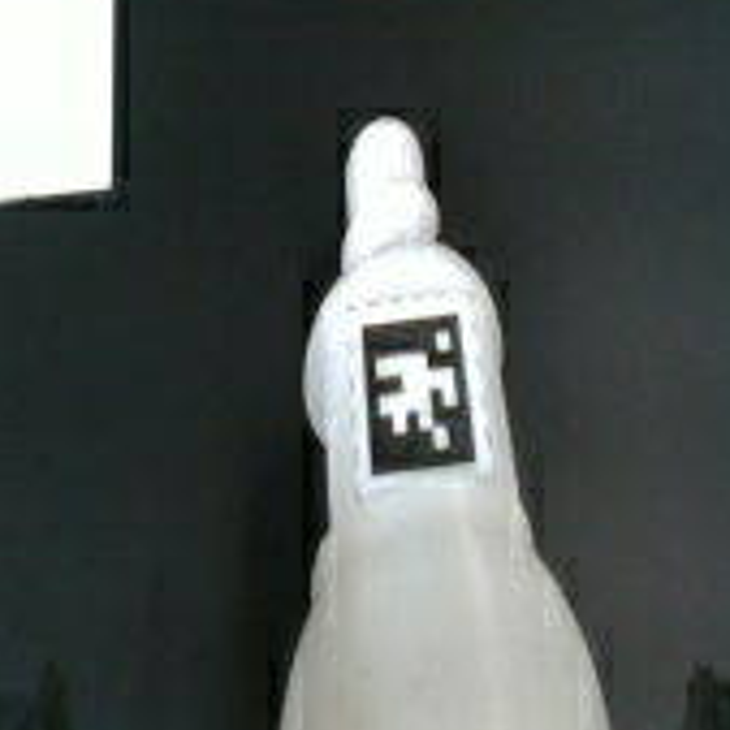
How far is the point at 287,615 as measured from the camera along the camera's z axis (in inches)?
6.35

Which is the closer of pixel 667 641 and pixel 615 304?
pixel 667 641

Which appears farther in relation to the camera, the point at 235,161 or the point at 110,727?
the point at 235,161

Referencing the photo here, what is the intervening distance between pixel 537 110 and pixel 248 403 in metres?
0.099

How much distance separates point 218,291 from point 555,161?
0.099 m

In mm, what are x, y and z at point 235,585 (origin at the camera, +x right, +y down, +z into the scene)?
(-31, 30, 162)

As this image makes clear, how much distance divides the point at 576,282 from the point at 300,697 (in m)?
0.112

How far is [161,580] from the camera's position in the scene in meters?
0.162

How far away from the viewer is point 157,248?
0.184 meters

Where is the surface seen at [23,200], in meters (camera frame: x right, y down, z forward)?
(-0.094, -0.025, 0.185)

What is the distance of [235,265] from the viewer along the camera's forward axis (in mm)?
185

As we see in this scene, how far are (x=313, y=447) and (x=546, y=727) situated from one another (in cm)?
8.3

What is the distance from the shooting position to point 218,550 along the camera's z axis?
0.164m

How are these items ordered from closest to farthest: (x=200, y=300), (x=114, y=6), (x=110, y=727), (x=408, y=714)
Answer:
(x=408, y=714) → (x=110, y=727) → (x=200, y=300) → (x=114, y=6)

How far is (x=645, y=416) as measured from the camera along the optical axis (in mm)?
181

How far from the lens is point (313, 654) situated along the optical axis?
0.377 feet

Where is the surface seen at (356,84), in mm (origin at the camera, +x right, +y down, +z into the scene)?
(-3, -47, 203)

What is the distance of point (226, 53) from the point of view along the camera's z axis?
203 millimetres

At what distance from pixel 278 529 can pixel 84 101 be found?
9.2 cm

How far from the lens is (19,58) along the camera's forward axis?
0.196 meters

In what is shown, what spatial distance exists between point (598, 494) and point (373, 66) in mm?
94

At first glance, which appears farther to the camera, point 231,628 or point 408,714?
point 231,628

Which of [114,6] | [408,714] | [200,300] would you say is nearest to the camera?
[408,714]
